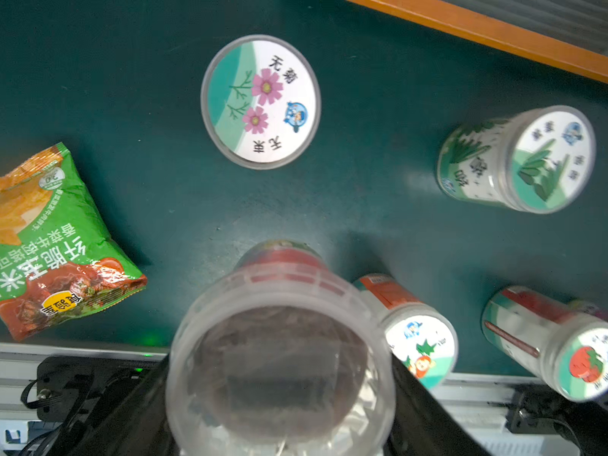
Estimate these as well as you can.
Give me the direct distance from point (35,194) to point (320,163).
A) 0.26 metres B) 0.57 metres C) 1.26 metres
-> A) 0.26 metres
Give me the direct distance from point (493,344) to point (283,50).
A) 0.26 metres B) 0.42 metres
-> B) 0.42 metres
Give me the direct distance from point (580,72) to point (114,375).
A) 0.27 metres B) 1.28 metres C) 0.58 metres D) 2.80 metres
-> C) 0.58 metres
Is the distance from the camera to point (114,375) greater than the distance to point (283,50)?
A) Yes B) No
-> A) Yes
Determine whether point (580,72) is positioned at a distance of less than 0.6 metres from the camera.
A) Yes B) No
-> A) Yes
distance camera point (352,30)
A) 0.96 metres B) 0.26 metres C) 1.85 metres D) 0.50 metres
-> B) 0.26 metres
